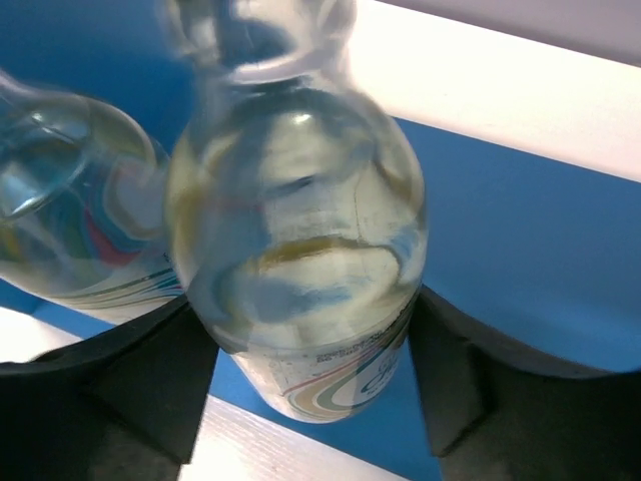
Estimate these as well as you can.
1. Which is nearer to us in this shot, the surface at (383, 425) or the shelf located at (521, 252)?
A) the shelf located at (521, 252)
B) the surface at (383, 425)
B
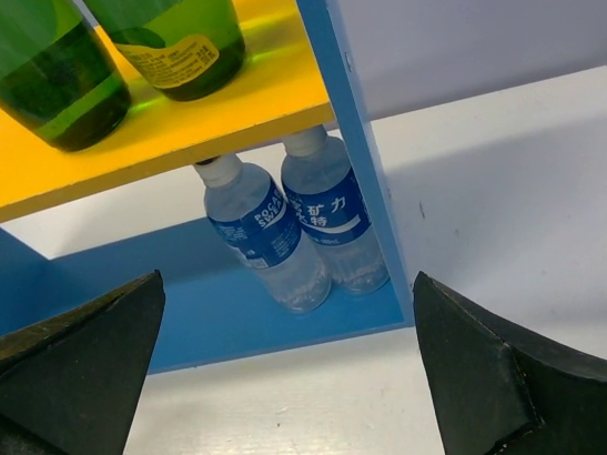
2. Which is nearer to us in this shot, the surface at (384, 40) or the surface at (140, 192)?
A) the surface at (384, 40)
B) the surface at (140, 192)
A
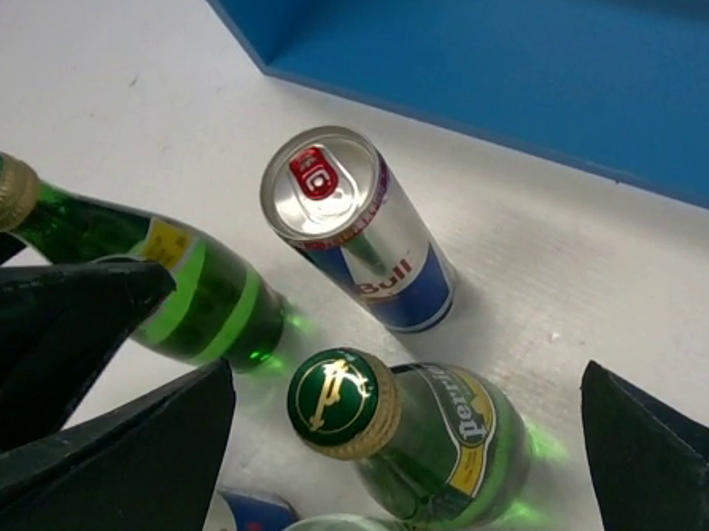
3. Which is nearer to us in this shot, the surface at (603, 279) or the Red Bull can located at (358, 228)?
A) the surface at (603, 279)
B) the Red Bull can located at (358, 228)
B
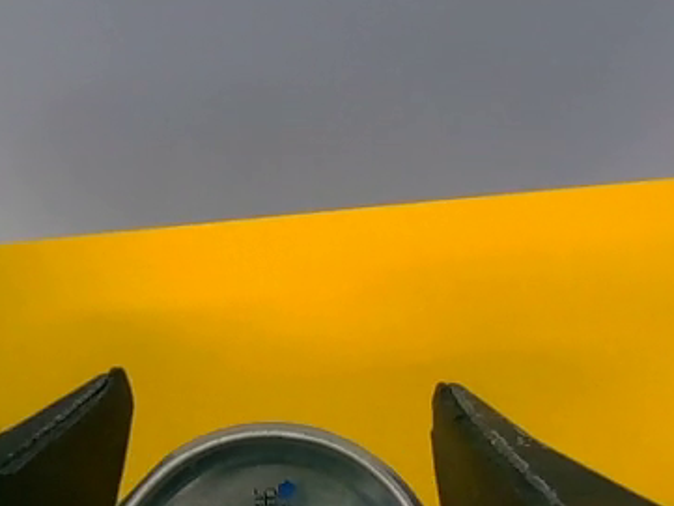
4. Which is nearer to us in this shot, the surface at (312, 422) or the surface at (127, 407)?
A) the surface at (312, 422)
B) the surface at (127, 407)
B
